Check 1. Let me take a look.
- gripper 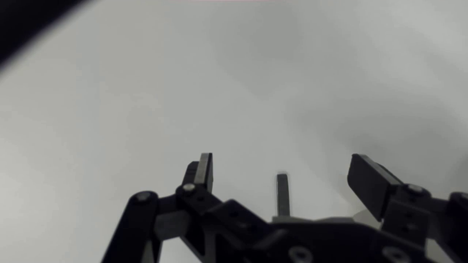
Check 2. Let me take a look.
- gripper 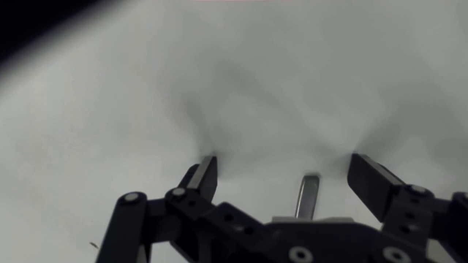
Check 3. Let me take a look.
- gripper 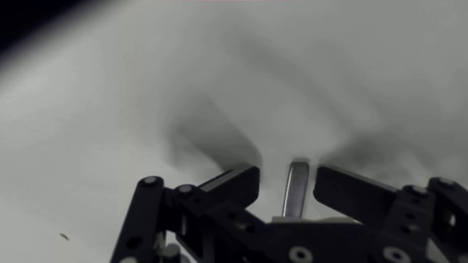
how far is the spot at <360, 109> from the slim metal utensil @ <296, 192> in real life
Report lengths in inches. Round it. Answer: 2 inches
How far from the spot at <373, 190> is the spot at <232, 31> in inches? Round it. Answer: 4 inches
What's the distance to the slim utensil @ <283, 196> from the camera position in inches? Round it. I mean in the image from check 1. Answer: 9 inches
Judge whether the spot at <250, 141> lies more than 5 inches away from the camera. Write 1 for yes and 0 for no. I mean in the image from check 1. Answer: 1
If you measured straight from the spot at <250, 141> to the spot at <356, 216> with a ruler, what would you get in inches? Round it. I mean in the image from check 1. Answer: 5 inches
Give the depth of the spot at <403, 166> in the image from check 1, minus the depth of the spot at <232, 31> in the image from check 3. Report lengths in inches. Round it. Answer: 5 inches
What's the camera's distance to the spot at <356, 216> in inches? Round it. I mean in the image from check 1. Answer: 10 inches
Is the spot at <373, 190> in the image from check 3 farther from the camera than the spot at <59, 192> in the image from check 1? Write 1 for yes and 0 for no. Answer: 0
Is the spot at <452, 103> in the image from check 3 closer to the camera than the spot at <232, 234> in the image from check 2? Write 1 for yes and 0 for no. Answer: 0
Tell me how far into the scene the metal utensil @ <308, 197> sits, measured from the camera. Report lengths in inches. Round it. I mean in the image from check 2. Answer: 6 inches
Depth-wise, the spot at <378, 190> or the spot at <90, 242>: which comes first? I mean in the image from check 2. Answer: the spot at <378, 190>
